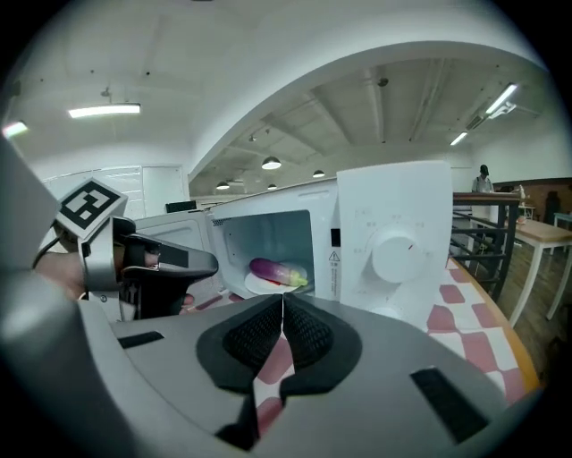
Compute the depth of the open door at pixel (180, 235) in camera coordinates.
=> It's roughly 27.5 centimetres from the lens.
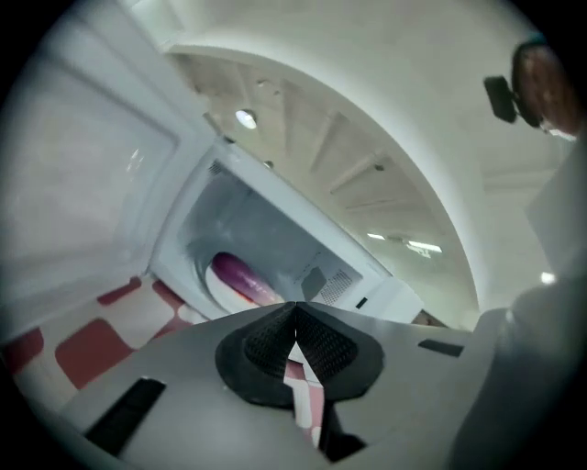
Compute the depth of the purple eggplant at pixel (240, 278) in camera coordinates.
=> It's roughly 22.4 centimetres from the lens.
